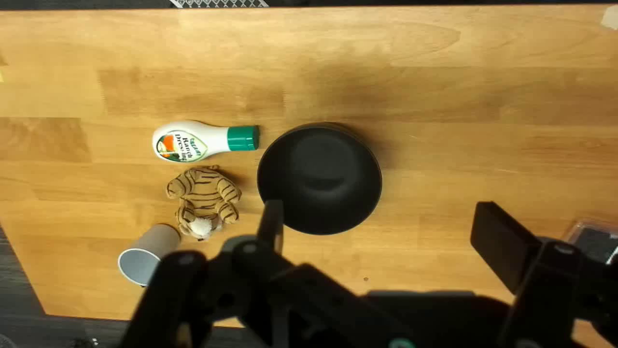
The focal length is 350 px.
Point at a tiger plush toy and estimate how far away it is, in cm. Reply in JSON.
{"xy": [209, 194], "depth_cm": 52.5}
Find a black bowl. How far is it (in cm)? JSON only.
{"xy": [318, 169], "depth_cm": 53.7}
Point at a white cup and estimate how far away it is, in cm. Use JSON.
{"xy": [157, 243], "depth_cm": 57.5}
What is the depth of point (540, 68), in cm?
45.0
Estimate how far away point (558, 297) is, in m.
0.086
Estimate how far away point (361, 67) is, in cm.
47.0
